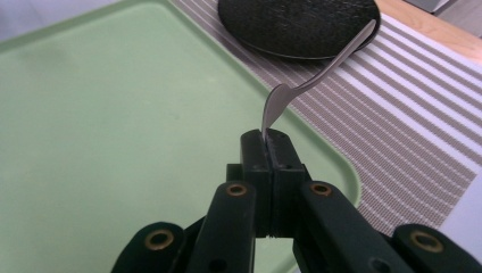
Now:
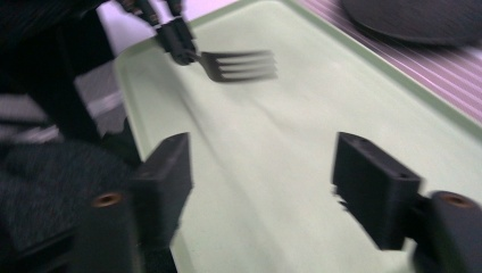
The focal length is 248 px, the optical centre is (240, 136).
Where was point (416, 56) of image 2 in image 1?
[288, 70]
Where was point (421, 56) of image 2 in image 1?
[292, 70]
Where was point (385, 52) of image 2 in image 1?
[261, 65]
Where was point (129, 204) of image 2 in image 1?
on the gripper
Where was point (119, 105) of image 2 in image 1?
hidden
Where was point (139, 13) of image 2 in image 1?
moved
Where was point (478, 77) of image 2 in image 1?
[335, 93]
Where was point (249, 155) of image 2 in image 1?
[103, 187]
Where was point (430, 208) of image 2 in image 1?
on the gripper
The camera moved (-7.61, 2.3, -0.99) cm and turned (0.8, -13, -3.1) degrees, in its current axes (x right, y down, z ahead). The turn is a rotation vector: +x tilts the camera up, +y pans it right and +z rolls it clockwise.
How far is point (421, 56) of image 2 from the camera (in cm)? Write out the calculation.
In image 1: (292, 70)
Lens distortion: small
Without the rotation = (292, 70) rotated by (-0.8, 13, 3.1) degrees = (358, 73)
Parallax in x = 358 − 421 = -63 px
Pixels from centre = 358 − 240 = 118 px
Depth = (focal length × move right − pixels from centre × move ahead) ÷ parallax = (248 × (-7.61) − 118 × (-0.99)) ÷ (-63) = (-1887.28 − (-116.82)) ÷ (-63) = -1770.46 ÷ (-63) = 28.1 cm
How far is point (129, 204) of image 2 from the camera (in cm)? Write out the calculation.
In image 1: it moves with the camera, so can't triangulate
Depth ≈ 6.5 cm
